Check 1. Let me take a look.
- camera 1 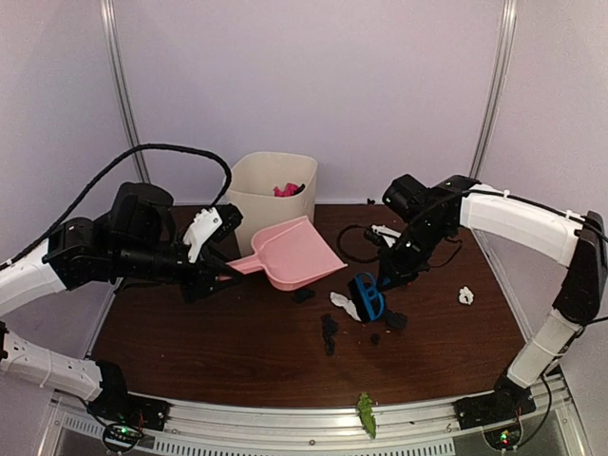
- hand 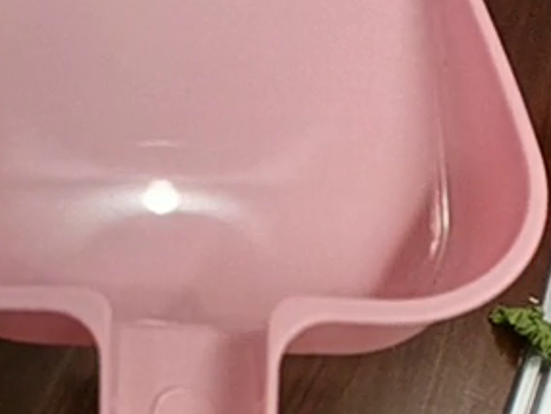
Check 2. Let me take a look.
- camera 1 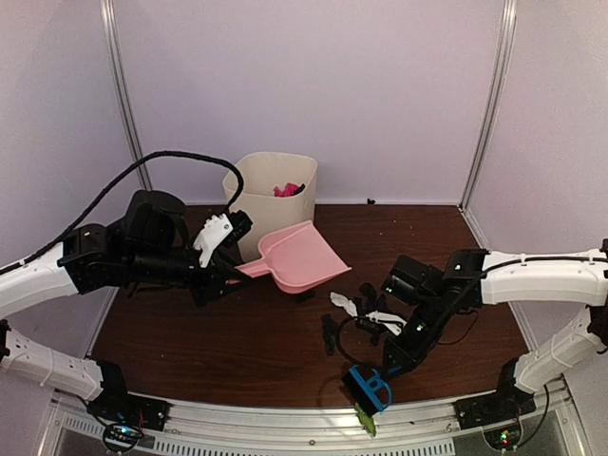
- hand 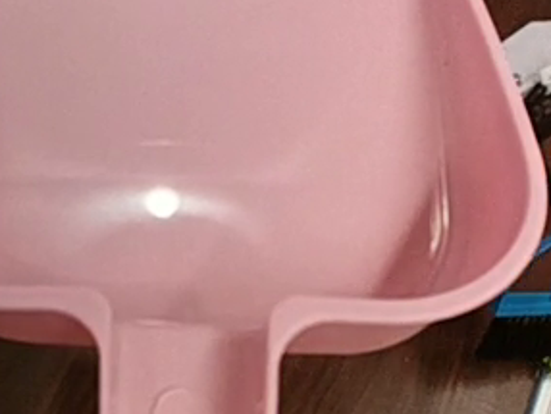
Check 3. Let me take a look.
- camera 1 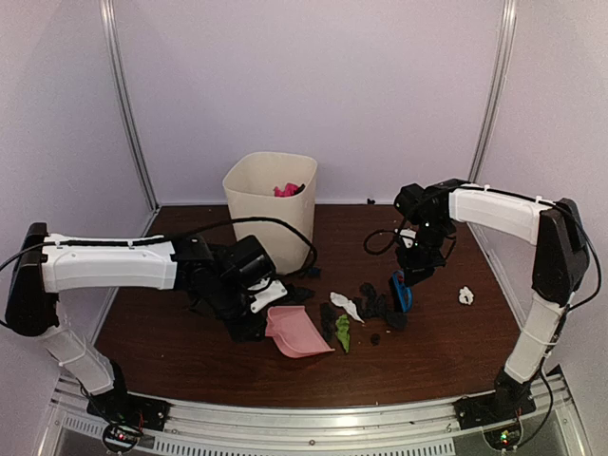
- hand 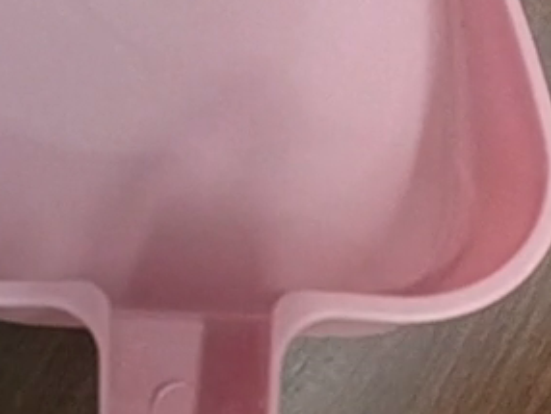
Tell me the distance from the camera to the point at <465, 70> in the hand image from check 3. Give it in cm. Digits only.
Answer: 15.0
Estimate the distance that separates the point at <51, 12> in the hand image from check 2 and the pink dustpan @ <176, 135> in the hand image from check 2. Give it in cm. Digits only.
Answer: 4.6
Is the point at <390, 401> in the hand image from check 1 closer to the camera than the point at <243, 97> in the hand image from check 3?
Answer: Nope
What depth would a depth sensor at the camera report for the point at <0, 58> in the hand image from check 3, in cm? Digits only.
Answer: 14.0
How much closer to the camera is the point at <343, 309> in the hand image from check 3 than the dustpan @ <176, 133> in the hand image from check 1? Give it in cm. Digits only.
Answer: 4.8
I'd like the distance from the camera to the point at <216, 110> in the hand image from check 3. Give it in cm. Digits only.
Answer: 14.6
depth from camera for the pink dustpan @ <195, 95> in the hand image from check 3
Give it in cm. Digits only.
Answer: 14.6
